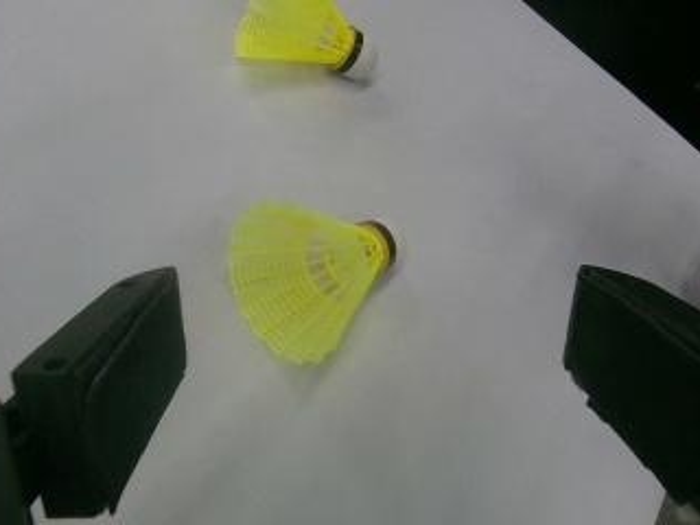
(1) Determine whether the yellow shuttlecock at (287, 239) is narrower than 10 centimeters.
Solution: yes
(2) I'd like the distance from the camera to the yellow shuttlecock at (287, 239).
Solution: ~20.1 centimeters
